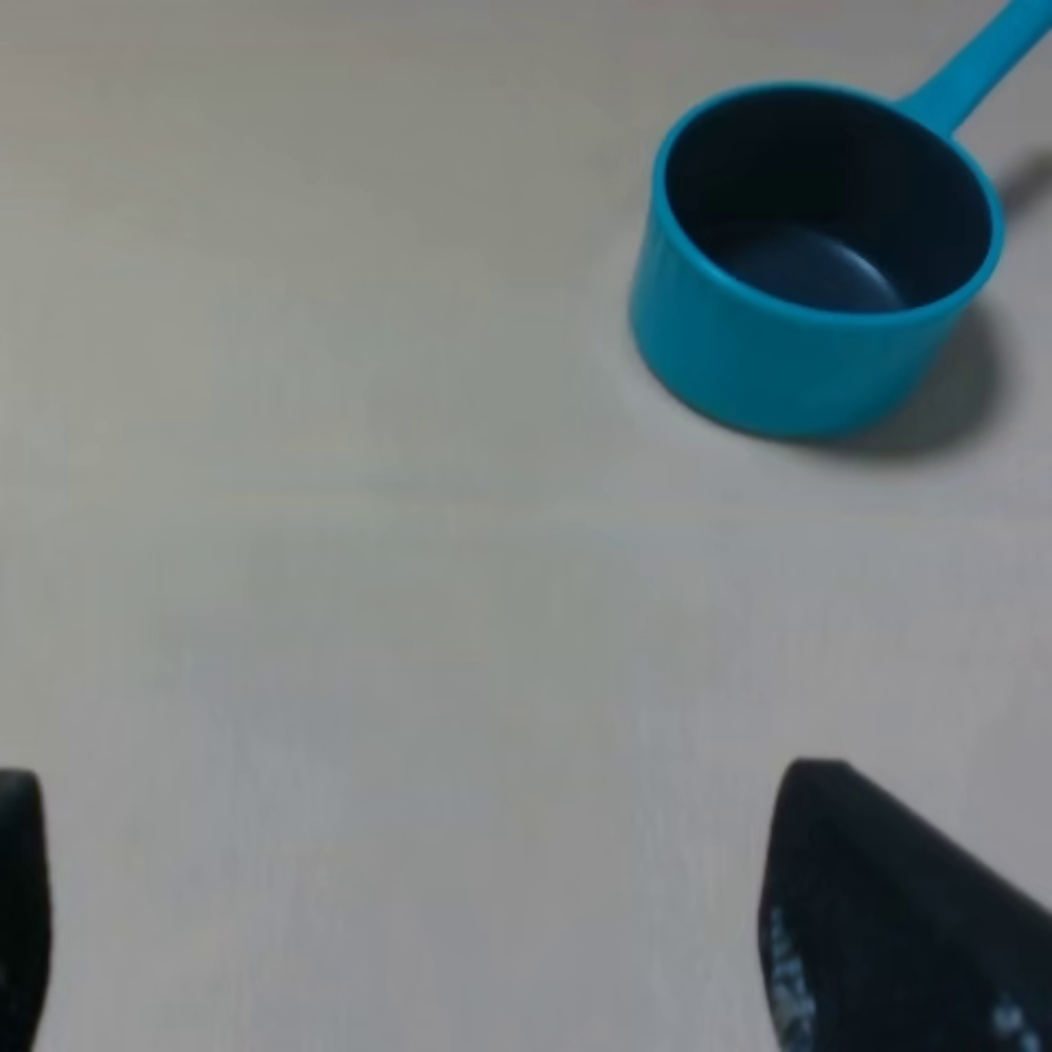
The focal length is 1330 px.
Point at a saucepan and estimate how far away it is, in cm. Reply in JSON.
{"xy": [812, 250], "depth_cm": 49.6}
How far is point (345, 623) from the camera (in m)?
0.407
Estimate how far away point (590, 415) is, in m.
0.454
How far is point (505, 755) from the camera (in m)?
0.385
